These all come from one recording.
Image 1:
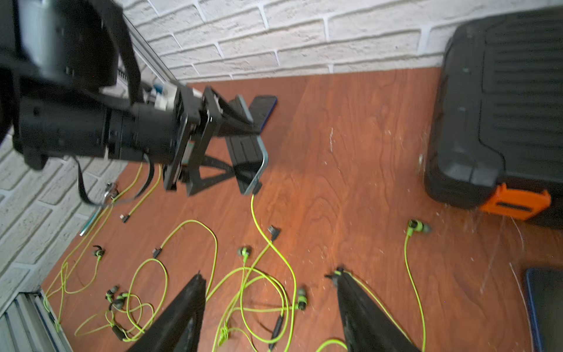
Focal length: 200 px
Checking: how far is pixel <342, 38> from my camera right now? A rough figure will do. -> 41 cm
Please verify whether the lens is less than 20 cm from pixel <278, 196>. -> no
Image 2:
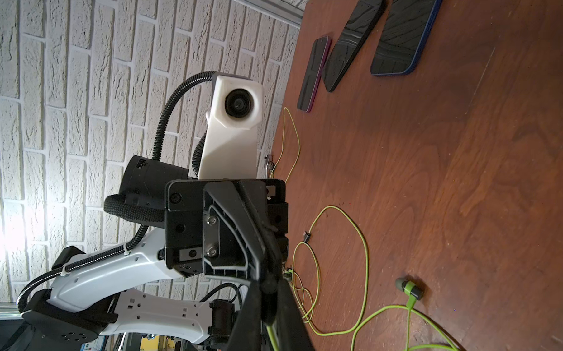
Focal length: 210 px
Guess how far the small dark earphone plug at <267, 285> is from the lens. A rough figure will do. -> 9 cm
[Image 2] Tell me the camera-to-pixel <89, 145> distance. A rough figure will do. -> 57 cm
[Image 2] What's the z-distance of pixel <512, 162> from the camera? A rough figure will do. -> 16 cm
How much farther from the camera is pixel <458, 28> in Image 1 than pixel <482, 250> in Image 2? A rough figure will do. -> 13 cm
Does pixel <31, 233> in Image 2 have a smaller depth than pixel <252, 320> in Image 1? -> no
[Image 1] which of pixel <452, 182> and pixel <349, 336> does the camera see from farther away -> pixel <452, 182>
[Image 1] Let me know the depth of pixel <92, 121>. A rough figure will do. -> 17 cm
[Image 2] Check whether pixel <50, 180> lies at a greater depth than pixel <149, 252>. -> yes
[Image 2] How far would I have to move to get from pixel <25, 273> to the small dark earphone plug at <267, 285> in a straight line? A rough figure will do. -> 99 cm
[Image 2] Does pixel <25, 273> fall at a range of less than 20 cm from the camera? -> no
